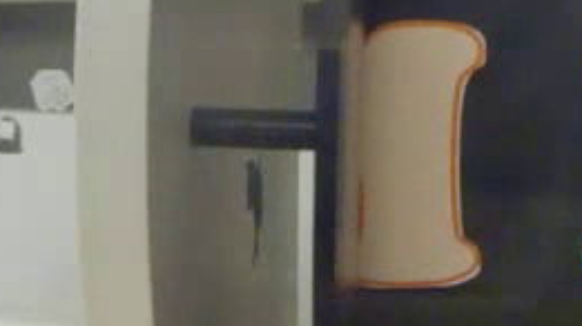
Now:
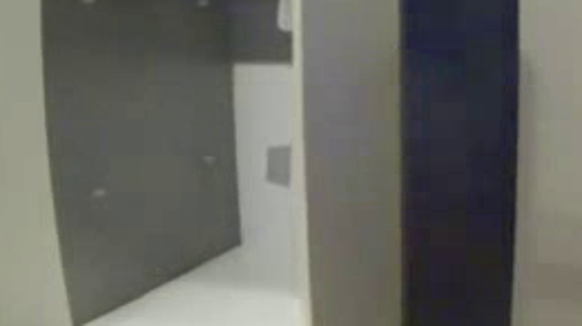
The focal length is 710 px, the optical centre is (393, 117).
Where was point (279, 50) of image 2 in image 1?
out of view
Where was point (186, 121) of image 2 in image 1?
out of view
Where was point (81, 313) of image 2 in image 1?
out of view
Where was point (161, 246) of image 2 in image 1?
out of view
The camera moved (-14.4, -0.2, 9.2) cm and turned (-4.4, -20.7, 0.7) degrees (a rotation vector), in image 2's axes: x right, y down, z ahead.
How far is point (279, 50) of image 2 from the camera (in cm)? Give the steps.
Match in image 1: out of view, so can't triangulate
Estimated depth ≈ 72.2 cm
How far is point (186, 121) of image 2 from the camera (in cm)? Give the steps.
Match in image 1: out of view, so can't triangulate
Estimated depth ≈ 68.2 cm
